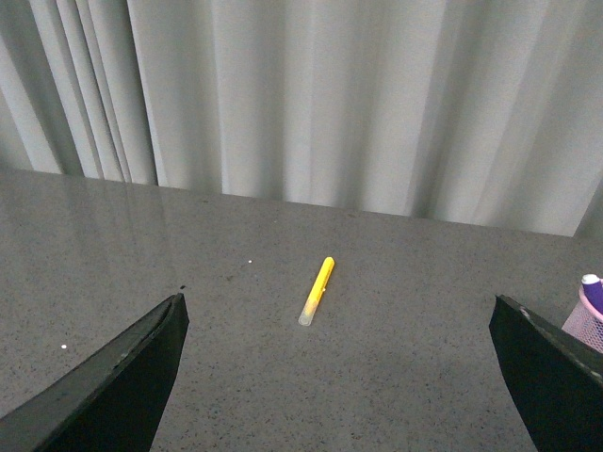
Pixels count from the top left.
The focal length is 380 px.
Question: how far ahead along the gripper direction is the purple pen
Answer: 0.221 metres

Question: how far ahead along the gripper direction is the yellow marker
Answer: 0.320 metres

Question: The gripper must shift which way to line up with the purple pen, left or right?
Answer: right

